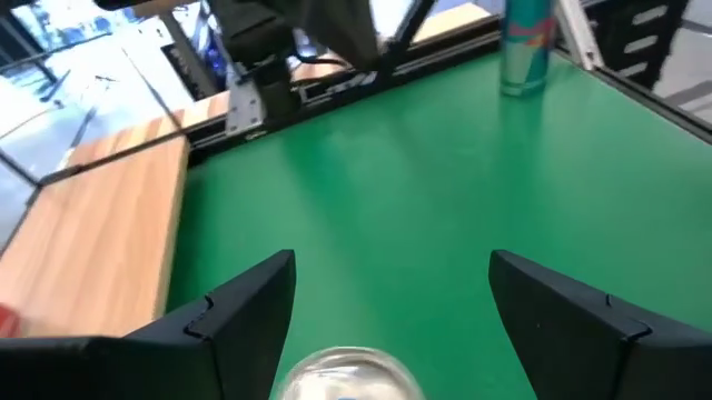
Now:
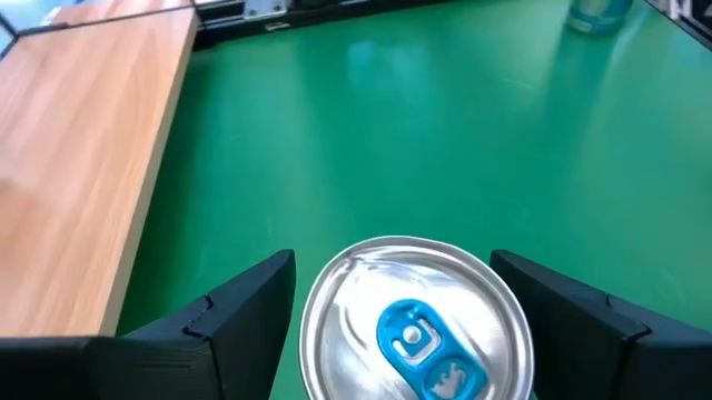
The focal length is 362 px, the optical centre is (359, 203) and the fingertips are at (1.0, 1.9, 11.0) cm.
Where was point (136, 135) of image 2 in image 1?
[146, 261]
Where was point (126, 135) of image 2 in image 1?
[137, 263]
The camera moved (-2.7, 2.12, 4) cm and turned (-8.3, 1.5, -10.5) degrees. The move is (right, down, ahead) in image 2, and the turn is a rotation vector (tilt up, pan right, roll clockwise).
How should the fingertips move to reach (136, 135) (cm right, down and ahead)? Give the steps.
Same point in image 1: (146, 261)
Lens distortion: small
With the camera's turn undone = (146, 261) rotated by (8.3, -1.5, 10.5) degrees = (132, 168)
Shift in y = 168 - 135 = 33 px
Pixels from centre = 168 - 203 = -35 px
Depth = (focal length * move down - pixels from centre * move ahead) / shift = (362 * 2.12 - (-35) * 4) / 33 = (767.44 - (-140)) / 33 = 907.44 / 33 = 27.5 cm
Right of the camera ≈ -17.2 cm
Down from the camera ≈ -5.3 cm
Offset = (right, down, depth) - fingertips = (-17.2, -5.3, 27.5) - (1.0, 1.9, 11.0) = (-18.2, -7.2, 16.5) cm
If I closed now, would that point be between the fingertips? no
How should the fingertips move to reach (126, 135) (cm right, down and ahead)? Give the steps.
Same point in image 1: (137, 263)
Lens distortion: small
With the camera's turn undone = (137, 263) rotated by (8.3, -1.5, 10.5) degrees = (122, 168)
Shift in y = 168 - 135 = 33 px
Pixels from centre = 168 - 203 = -35 px
Depth = (focal length * move down - pixels from centre * move ahead) / shift = (362 * 2.12 - (-35) * 4) / 33 = (767.44 - (-140)) / 33 = 907.44 / 33 = 27.5 cm
Right of the camera ≈ -18.0 cm
Down from the camera ≈ -5.3 cm
Offset = (right, down, depth) - fingertips = (-18.0, -5.3, 27.5) - (1.0, 1.9, 11.0) = (-19.0, -7.2, 16.5) cm
If I closed now, would that point be between the fingertips? no
